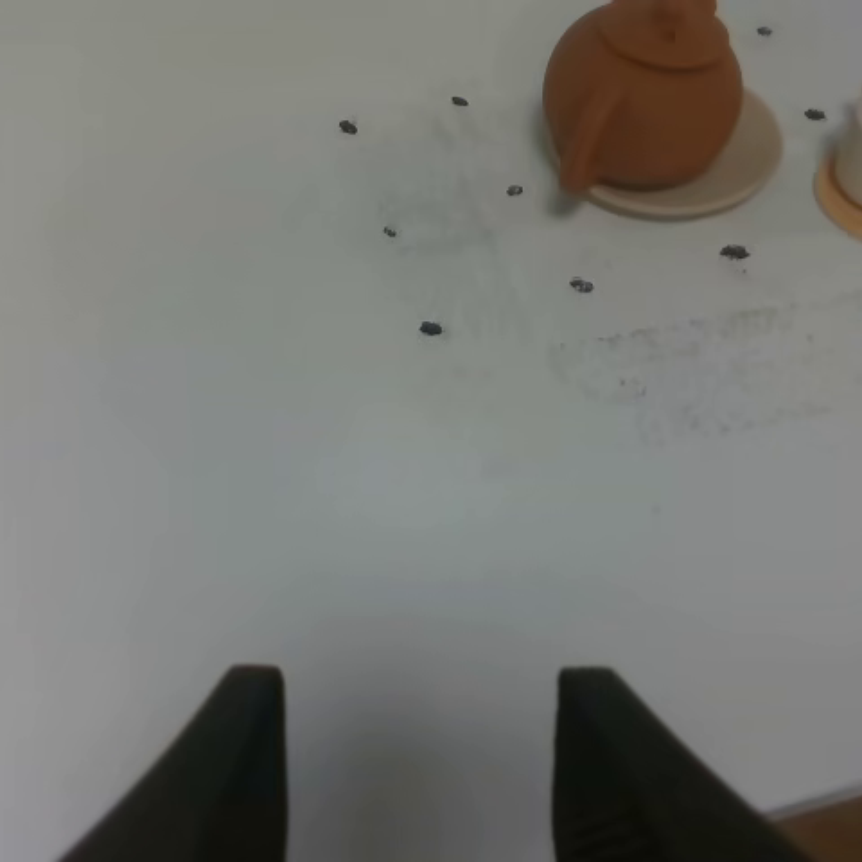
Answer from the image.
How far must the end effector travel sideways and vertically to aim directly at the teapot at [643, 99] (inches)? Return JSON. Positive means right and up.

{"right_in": 4.1, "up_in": 1.0}

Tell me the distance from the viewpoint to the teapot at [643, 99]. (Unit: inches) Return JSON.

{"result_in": 18.4}

